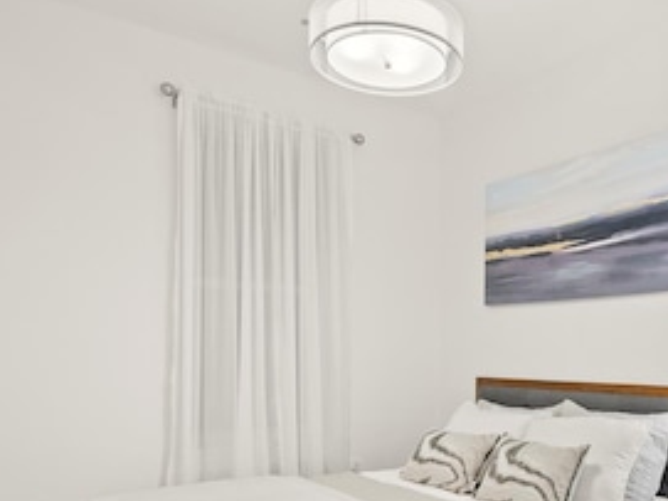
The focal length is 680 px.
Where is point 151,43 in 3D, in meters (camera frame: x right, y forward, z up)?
(-0.87, 3.90, 1.02)

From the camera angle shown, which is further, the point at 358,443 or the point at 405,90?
the point at 358,443

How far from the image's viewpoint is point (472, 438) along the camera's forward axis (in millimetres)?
3016

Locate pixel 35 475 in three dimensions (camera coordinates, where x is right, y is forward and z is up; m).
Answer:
(-1.34, 3.37, -1.06)

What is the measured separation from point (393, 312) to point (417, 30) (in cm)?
251

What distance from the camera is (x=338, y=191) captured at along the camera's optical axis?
13.9 ft

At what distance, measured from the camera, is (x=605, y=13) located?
3.23m

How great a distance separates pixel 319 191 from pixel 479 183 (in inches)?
39.0

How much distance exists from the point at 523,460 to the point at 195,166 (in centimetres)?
230

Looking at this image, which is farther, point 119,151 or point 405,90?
point 119,151

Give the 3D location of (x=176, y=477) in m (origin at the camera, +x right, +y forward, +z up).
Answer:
(-0.78, 3.58, -1.18)

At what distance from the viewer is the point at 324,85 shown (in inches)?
171

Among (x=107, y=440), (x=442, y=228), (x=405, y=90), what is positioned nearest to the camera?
(x=405, y=90)

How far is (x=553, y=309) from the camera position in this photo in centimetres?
357

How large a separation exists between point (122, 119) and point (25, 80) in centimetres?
41

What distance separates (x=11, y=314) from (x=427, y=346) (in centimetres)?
232

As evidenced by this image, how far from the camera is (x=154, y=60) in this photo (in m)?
3.89

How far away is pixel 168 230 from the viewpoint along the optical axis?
3800 millimetres

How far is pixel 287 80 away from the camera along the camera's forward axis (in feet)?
13.8

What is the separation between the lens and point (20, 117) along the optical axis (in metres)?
3.58

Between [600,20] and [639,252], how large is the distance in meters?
1.16

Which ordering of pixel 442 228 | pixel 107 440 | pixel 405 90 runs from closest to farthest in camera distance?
pixel 405 90
pixel 107 440
pixel 442 228

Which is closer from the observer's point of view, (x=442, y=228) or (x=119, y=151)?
(x=119, y=151)
